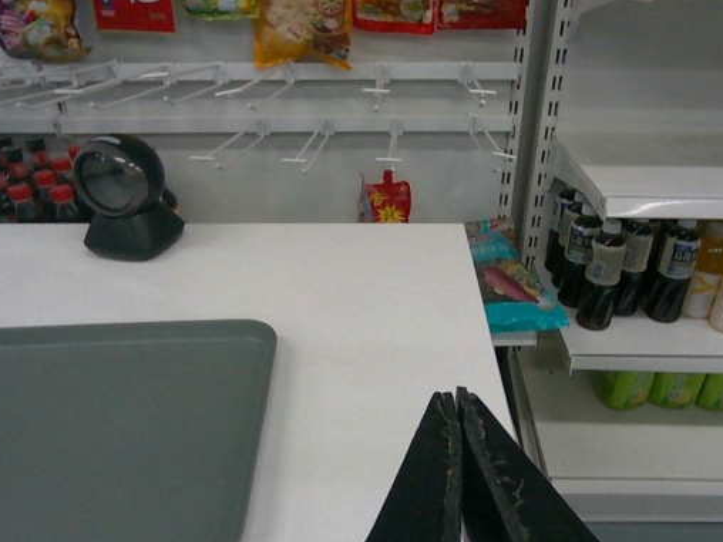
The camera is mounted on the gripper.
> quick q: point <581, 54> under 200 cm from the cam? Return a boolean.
True
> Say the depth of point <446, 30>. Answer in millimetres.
1004 mm
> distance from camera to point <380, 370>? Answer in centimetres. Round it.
49 cm
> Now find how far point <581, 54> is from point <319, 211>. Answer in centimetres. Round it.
60 cm
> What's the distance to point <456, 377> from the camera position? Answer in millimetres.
482 mm
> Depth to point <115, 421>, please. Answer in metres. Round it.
0.44 m
